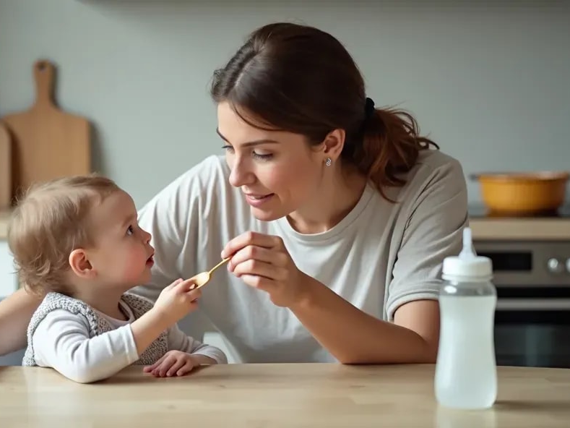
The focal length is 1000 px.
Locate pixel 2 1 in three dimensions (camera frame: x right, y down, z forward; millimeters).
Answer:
(-923, -694, 3232)

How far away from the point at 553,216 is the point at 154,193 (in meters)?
1.26

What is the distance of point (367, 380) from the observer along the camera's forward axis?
134 cm

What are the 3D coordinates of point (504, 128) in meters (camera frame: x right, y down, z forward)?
(0.72, -0.28, 3.32)

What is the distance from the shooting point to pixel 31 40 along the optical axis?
3248mm

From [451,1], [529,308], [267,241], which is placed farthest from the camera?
[451,1]

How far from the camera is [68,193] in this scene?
1614 millimetres

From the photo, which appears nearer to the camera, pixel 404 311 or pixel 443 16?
pixel 404 311

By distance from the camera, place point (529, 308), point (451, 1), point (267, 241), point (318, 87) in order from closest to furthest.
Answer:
point (267, 241), point (318, 87), point (529, 308), point (451, 1)

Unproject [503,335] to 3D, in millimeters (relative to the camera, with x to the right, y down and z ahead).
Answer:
(601, 336, 2789)

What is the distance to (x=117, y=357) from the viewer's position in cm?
134

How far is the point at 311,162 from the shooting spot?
1706 millimetres

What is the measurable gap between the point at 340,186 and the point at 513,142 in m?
1.60

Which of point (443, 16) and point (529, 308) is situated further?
point (443, 16)

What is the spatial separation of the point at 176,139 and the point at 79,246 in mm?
1717

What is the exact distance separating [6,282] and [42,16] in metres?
0.99

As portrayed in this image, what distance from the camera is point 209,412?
3.86ft

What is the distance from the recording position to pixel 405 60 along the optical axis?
3.29 metres

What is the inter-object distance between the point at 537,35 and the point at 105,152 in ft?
4.80

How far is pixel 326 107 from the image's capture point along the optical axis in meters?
1.69

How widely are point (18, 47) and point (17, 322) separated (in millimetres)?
1864

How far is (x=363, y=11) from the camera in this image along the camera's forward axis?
327cm
